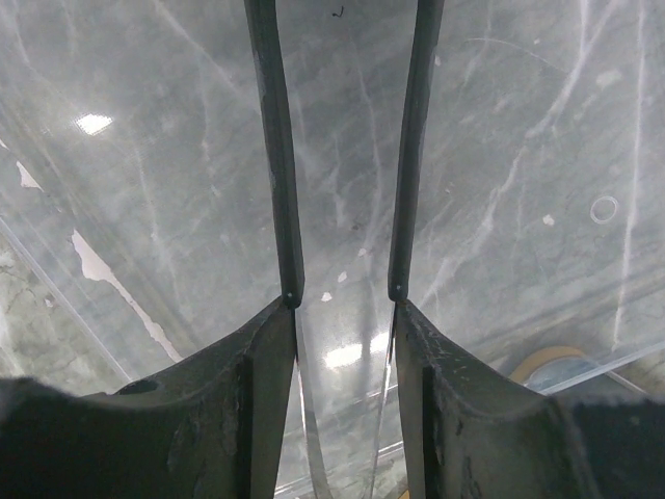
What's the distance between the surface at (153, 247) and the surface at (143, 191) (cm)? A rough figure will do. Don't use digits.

Two centimetres

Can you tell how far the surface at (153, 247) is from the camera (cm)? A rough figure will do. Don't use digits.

Eighteen centimetres

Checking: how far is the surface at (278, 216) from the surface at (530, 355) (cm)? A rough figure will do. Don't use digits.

Thirteen centimetres

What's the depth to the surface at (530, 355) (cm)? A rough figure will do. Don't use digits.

Nineteen centimetres

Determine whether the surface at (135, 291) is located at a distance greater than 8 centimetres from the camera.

Yes

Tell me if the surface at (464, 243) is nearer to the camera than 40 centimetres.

Yes

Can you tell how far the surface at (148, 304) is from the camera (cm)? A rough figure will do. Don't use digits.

Nineteen centimetres

